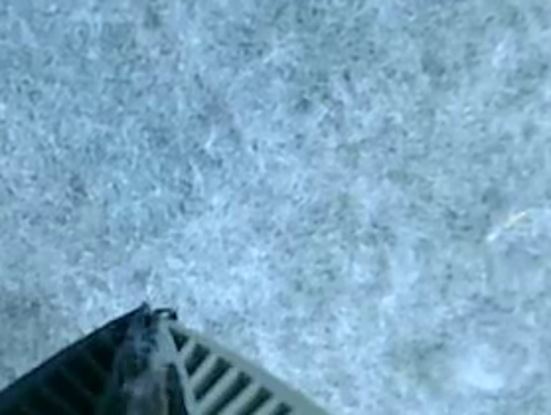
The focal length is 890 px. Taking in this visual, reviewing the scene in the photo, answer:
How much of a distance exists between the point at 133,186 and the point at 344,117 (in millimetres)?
31

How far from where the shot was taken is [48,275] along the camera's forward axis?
13.1 centimetres

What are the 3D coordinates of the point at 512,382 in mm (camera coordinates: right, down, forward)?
(37, 27, 144)

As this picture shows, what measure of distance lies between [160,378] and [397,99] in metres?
0.050

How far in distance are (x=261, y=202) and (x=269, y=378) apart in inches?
1.11

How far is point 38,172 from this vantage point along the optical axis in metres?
0.125

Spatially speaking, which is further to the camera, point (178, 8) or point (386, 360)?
point (386, 360)

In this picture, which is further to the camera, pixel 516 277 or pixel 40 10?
pixel 516 277

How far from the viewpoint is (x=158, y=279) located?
13.2cm

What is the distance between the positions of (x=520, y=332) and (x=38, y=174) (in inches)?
3.01

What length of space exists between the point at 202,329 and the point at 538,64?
0.061 meters

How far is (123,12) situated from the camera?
11.7 cm

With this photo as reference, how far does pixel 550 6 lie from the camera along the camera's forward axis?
121 mm

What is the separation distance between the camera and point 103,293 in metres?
0.132

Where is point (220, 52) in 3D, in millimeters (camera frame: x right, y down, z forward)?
(-7, -21, 120)

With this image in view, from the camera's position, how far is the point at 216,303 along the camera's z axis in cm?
13.4

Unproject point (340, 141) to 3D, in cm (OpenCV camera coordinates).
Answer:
(0.9, -0.9, 12.6)

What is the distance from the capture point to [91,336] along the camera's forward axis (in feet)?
0.389

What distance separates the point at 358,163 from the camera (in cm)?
12.7

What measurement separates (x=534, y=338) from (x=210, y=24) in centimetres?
6.9
